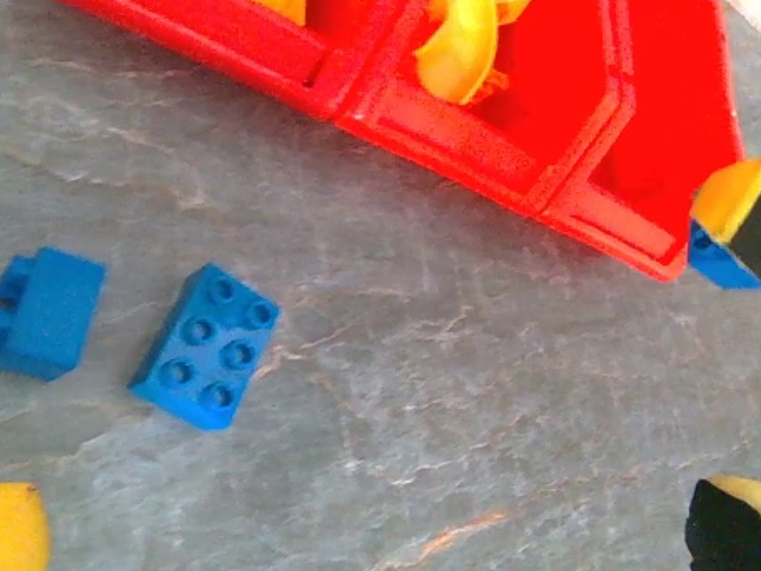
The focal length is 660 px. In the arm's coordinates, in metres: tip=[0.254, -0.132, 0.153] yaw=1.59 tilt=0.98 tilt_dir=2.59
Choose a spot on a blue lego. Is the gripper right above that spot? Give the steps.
Blue lego: at (197, 369)
Going straight down, the gripper lands at: (79, 504)
Error right in the picture ~ 0.026 m
Error up in the picture ~ 0.042 m
Picture right, in the arm's axes = (cos(yaw), sin(yaw)) = (cos(1.59), sin(1.59)) = (-0.019, 1.000)
Picture up, in the arm's axes = (-sin(yaw), cos(yaw)) = (-1.000, -0.019)
Move = error right * picture right + error up * picture up = 0.026 * (-0.019, 1.000) + 0.042 * (-1.000, -0.019) = (-0.042, 0.025) m
New position = tip + move = (0.254, -0.132) + (-0.042, 0.025) = (0.212, -0.107) m
Length of the move = sqrt((-0.042)**2 + 0.025**2) = 0.049 m
Lined up (within 0.02 m)? 0.049 >= 0.02, so no
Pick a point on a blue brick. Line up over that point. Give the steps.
Blue brick: at (716, 267)
Going straight down, the gripper lands at: (79, 504)
Error right in the picture ~ 0.196 m
Error up in the picture ~ 0.083 m
Picture right, in the arm's axes = (cos(yaw), sin(yaw)) = (cos(1.59), sin(1.59)) = (-0.019, 1.000)
Picture up, in the arm's axes = (-sin(yaw), cos(yaw)) = (-1.000, -0.019)
Move = error right * picture right + error up * picture up = 0.196 * (-0.019, 1.000) + 0.083 * (-1.000, -0.019) = (-0.087, 0.194) m
New position = tip + move = (0.254, -0.132) + (-0.087, 0.194) = (0.167, 0.062) m
Length of the move = sqrt((-0.087)**2 + 0.194**2) = 0.213 m
Lined up to begin with (within 0.02 m)? 0.213 >= 0.02, so no
